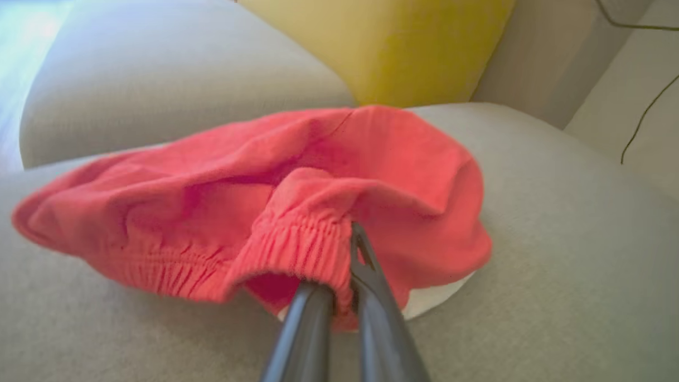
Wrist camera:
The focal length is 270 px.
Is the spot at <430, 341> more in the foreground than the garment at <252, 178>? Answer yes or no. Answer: no
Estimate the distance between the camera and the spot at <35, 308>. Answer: approx. 14.7cm
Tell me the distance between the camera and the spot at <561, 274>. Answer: approx. 22.2cm
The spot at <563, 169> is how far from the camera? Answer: approx. 36.2cm
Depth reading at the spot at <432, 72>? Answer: approx. 55.2cm
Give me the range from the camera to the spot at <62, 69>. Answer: approx. 44.9cm
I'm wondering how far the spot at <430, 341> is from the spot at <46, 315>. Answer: approx. 22.0cm
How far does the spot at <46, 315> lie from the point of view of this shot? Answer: approx. 14.5cm
